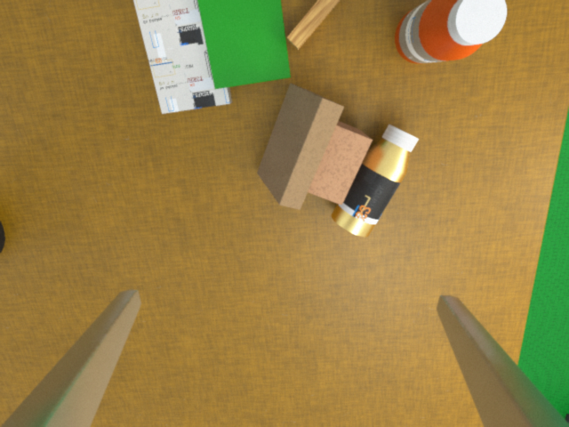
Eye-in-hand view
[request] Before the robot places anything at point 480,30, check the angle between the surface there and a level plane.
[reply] 0°
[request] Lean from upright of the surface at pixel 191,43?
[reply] 90°
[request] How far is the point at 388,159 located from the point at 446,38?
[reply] 0.11 m
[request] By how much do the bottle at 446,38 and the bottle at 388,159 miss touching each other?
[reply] 0.06 m
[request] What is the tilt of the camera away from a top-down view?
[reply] 21°
